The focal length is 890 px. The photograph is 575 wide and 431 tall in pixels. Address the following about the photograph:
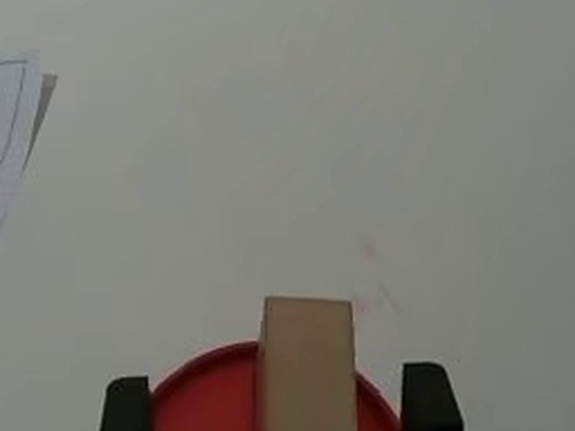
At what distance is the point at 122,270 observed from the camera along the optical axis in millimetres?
242

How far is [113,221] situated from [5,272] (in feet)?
0.11

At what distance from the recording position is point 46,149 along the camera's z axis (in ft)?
0.86

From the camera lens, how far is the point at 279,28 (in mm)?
288

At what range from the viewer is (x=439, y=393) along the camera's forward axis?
0.544 ft

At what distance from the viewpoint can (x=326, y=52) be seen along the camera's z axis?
28.3cm

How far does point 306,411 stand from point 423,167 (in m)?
0.12

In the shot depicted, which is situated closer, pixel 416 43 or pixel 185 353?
pixel 185 353

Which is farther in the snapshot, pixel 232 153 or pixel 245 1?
pixel 245 1

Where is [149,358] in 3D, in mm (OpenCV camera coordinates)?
(-36, 37, 229)

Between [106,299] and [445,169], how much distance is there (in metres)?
0.10

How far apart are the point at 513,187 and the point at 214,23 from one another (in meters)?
0.11

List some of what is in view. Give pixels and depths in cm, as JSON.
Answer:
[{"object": "stamp", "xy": [306, 429], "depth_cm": 16.1}]

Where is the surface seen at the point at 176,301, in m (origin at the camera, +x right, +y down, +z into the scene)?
(-0.030, 0.023, 0.238)

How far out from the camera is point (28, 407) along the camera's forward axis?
220mm

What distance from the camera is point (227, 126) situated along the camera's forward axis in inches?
10.52

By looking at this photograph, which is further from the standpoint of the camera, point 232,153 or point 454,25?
point 454,25

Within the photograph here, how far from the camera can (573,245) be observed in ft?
0.82
